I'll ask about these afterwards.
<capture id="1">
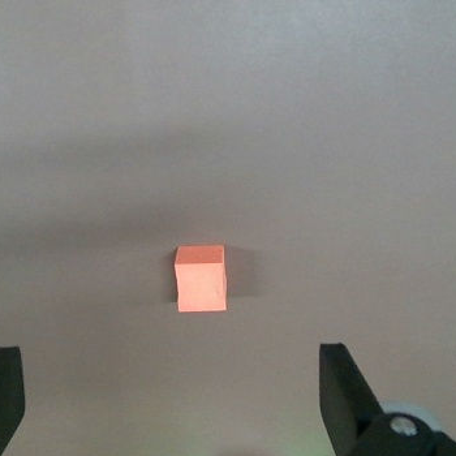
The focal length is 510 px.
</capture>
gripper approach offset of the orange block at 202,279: 43.0 centimeters.
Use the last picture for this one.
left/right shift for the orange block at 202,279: 1.2 centimeters to the right.
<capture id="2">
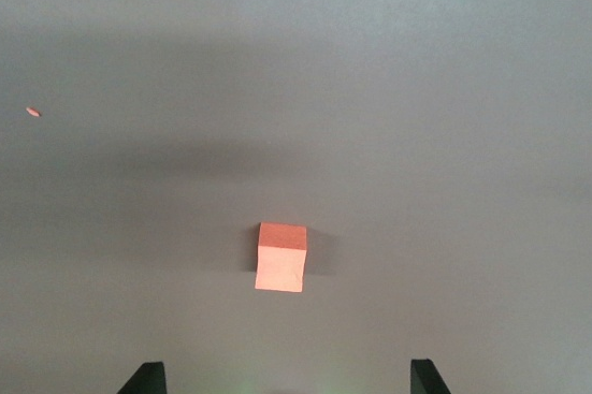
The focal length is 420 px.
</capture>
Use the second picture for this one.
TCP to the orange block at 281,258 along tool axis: 33.3 centimeters.
